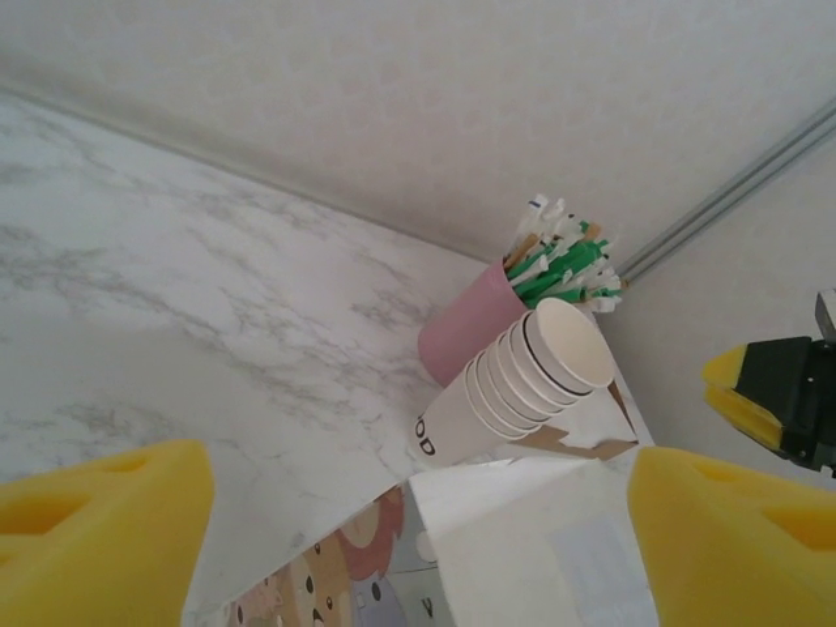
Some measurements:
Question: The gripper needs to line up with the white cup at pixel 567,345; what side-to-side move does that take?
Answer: 4.8 inches to the right

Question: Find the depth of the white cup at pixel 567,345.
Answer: roughly 17.1 inches

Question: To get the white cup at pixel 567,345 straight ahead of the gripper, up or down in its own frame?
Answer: down

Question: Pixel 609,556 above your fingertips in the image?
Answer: no

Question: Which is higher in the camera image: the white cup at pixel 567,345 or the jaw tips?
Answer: the white cup at pixel 567,345

